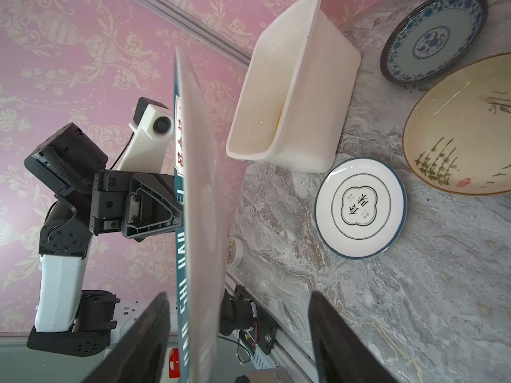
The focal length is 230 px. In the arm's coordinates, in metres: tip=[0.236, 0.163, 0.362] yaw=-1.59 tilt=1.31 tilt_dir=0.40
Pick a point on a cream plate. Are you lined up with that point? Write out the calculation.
Cream plate: at (483, 138)
Going straight down, the gripper lands at: (237, 305)
Gap right in the picture ≈ 0.081 m
Gap up in the picture ≈ 0.203 m
Picture right, in the arm's axes = (cos(yaw), sin(yaw)) = (cos(-1.59), sin(-1.59)) = (-0.019, -1.000)
Picture up, in the arm's axes = (-sin(yaw), cos(yaw)) = (1.000, -0.019)
Move = gap right · picture right + gap up · picture up = 0.081 · (-0.019, -1.000) + 0.203 · (1.000, -0.019) = (0.201, -0.085) m
New position = tip + move = (0.236, 0.163) + (0.201, -0.085) = (0.437, 0.078) m
Length of the move = √(0.201² + (-0.085)²) = 0.218 m
Lined up (within 0.02 m)? 0.218 ≥ 0.02, so no
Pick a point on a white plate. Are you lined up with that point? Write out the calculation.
White plate: at (361, 205)
Going straight down, the gripper lands at: (237, 305)
Gap right in the picture ≈ -0.104 m (measured parallel to the ground, though from here the point appears right of the landing spot)
Gap up in the picture ≈ 0.194 m
Picture right, in the arm's axes = (cos(yaw), sin(yaw)) = (cos(-1.59), sin(-1.59)) = (-0.019, -1.000)
Picture up, in the arm's axes = (-sin(yaw), cos(yaw)) = (1.000, -0.019)
Move = gap right · picture right + gap up · picture up = -0.104 · (-0.019, -1.000) + 0.194 · (1.000, -0.019) = (0.196, 0.100) m
New position = tip + move = (0.236, 0.163) + (0.196, 0.100) = (0.432, 0.263) m
Length of the move = √(0.196² + 0.100²) = 0.220 m
Lined up (within 0.02 m)? 0.220 ≥ 0.02, so no
